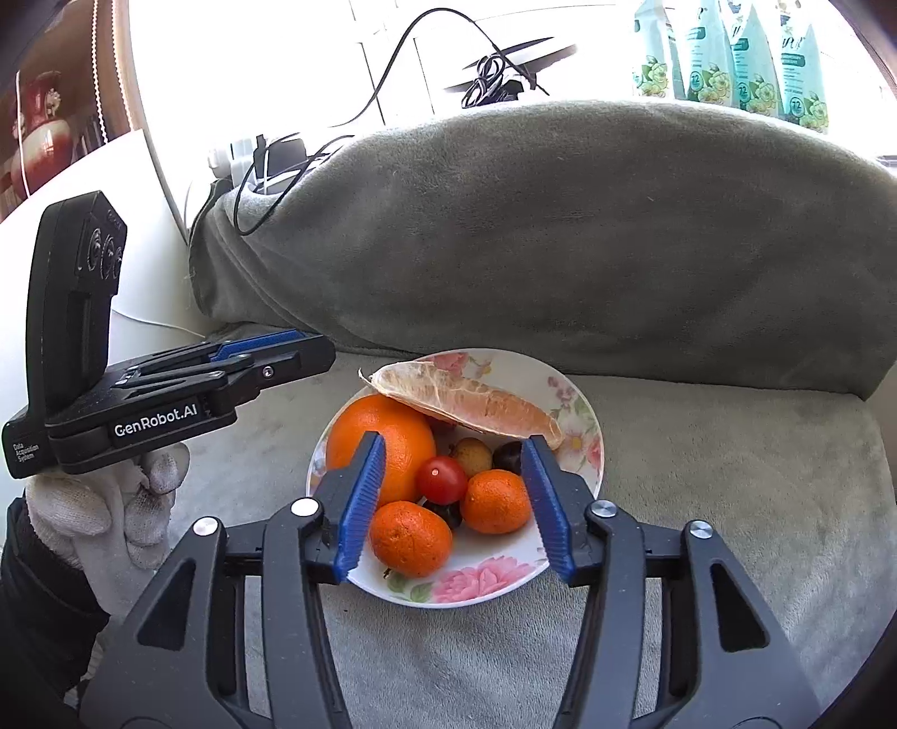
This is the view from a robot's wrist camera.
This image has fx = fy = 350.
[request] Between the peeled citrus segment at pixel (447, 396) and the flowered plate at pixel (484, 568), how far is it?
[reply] 9 centimeters
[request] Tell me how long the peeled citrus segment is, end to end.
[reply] 11 centimeters
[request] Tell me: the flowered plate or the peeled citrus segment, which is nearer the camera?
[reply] The flowered plate
